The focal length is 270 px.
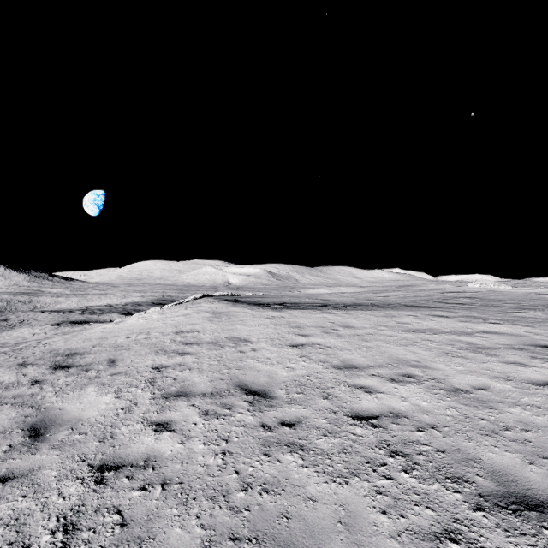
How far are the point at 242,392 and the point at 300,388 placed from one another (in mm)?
1295

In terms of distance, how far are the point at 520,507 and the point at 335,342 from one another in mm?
6014

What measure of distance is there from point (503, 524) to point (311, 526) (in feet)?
6.35

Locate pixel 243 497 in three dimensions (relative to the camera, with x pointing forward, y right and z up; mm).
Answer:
(3291, -365, -2689)

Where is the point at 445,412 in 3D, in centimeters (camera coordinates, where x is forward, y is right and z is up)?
(489, 307, -247)

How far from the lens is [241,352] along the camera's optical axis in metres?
8.74

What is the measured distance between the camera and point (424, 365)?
22.8 ft

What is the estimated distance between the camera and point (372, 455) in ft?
12.7

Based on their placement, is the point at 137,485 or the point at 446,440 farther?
the point at 446,440

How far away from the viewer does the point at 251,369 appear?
7348mm

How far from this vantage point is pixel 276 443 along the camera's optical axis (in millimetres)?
4277

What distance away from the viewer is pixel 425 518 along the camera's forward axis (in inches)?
114

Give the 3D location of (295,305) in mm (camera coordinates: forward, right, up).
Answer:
(17047, 1358, -1944)

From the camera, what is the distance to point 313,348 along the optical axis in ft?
28.0

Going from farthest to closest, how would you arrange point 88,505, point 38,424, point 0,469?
point 38,424, point 0,469, point 88,505

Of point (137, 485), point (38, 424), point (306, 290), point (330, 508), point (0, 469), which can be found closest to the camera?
point (330, 508)

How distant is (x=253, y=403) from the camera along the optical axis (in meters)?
5.55

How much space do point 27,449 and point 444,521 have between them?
6.16 m

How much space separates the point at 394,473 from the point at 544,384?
469 centimetres

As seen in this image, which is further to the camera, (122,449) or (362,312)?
(362,312)

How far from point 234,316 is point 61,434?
8986 mm

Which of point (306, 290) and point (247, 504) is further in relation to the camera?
point (306, 290)

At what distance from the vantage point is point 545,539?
2605 millimetres
